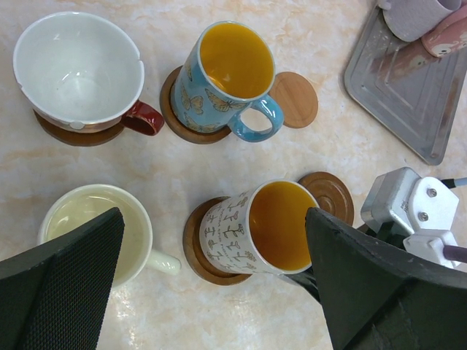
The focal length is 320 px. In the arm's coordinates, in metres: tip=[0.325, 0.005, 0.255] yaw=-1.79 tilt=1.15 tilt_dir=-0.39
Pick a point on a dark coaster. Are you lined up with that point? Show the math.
Dark coaster: at (200, 253)
Spot straight below the gripper: (142, 238)
Offset right in the image ≈ 0.067 m
Offset up in the image ≈ -0.017 m
Image right, in the arm's axes = (cos(yaw), sin(yaw)) = (cos(-1.79), sin(-1.79)) = (-0.217, -0.976)
Image up, in the arm's axes = (-sin(yaw), cos(yaw)) = (0.976, -0.217)
Move = offset right * image right + offset up * image up = 0.067 * (-0.217, -0.976) + (-0.017) * (0.976, -0.217) = (-0.031, -0.062) m
Goal = tip + move = (0.325, 0.005) + (-0.031, -0.062) = (0.294, -0.057) m
Distance to move = sqrt((-0.031)^2 + (-0.062)^2) = 0.069 m
Lined up (within 0.02 m)? 0.069 >= 0.02, so no
